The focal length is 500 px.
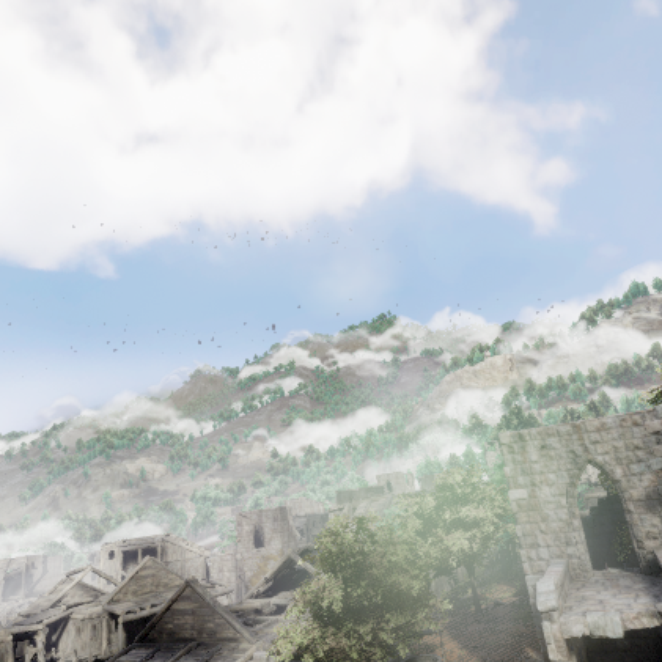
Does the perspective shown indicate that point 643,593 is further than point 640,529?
No

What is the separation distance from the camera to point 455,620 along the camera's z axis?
1143 inches

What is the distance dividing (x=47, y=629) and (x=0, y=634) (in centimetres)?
791

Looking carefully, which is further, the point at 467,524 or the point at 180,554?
the point at 180,554

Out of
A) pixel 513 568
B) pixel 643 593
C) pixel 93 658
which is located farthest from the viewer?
pixel 513 568

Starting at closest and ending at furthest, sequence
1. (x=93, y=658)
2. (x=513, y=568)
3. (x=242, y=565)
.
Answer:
(x=93, y=658)
(x=513, y=568)
(x=242, y=565)

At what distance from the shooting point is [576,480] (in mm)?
17547

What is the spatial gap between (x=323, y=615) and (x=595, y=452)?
11.8 meters

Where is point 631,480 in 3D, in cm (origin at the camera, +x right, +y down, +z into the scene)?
(1053, 530, 1665)

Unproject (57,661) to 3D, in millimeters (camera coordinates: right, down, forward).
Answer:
(-22383, 27621, 43870)

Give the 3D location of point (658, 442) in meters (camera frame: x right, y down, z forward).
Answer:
(11.43, 3.98, 16.53)

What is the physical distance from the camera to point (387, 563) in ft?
59.2

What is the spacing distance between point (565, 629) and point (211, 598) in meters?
21.0

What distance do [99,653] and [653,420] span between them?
4393cm

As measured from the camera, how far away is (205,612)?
27.5 metres

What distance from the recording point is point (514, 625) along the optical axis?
25809 millimetres

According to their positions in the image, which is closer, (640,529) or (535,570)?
(640,529)

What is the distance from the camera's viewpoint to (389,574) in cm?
1832

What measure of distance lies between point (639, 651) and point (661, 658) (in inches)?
24.5

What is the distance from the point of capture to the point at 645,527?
52.9 ft

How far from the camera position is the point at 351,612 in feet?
63.9

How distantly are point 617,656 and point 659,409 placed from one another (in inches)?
325

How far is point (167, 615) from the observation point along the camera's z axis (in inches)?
1137
